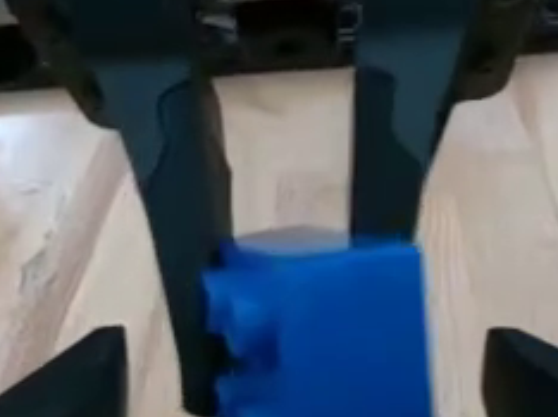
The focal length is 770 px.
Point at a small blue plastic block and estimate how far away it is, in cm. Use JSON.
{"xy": [315, 315], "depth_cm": 9.4}
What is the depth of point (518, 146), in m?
0.42
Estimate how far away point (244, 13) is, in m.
0.16
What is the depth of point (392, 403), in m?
0.10
